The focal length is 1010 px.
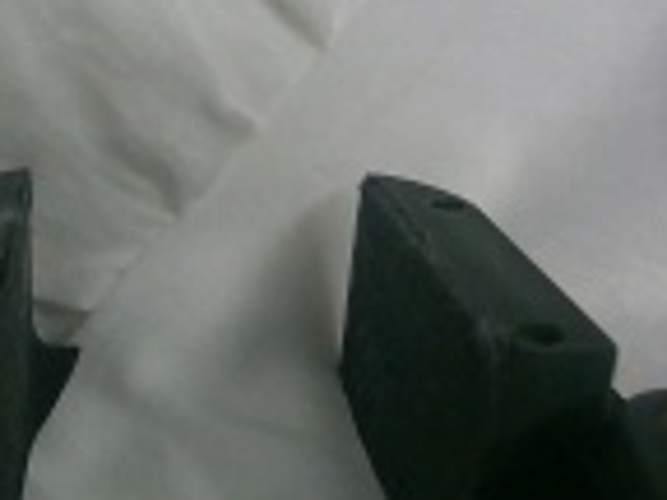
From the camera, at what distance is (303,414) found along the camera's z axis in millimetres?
129

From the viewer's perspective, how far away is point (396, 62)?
0.587 ft

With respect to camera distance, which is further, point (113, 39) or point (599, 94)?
point (599, 94)

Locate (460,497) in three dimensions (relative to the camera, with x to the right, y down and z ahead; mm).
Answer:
(10, 20, 86)

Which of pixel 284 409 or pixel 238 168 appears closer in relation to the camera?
pixel 284 409

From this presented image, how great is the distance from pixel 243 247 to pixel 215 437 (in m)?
0.03

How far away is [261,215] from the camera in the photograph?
156 millimetres

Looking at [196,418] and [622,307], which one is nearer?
[196,418]

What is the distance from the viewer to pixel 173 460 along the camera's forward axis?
12.5 cm

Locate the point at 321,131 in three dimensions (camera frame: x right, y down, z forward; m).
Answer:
(-0.002, -0.019, 0.168)

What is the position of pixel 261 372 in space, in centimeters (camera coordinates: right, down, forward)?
(-1.0, 1.6, 13.4)

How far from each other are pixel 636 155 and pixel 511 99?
0.02 m

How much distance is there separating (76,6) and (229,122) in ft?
0.10

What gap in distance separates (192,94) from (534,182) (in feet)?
0.20

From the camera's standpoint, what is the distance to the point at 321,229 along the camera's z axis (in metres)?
0.15

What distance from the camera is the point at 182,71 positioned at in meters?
0.16

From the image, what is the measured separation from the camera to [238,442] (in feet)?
0.41

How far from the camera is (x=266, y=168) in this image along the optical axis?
16.3 cm

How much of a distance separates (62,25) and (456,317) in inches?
3.29

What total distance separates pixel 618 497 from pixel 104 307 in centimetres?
8.6

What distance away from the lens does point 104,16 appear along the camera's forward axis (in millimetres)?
147
